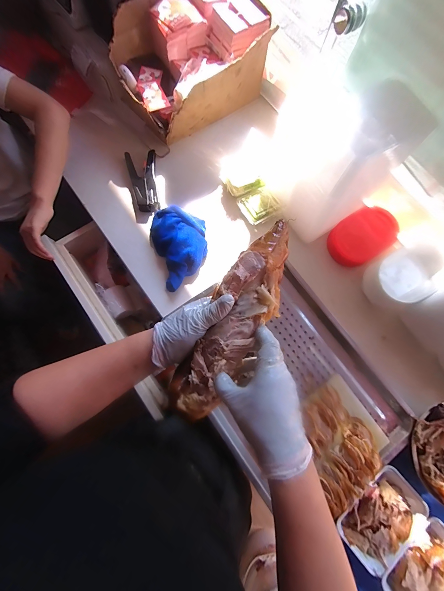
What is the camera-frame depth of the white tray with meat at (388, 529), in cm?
49.8
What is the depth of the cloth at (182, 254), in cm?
60.9
